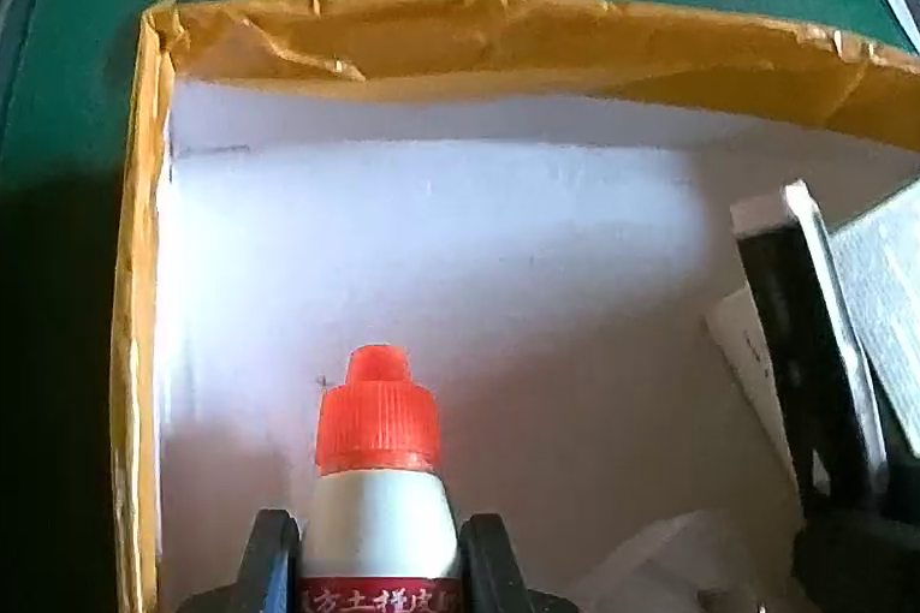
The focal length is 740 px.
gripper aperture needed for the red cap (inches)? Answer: 0.7 inches.
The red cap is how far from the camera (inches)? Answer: 4.4 inches.
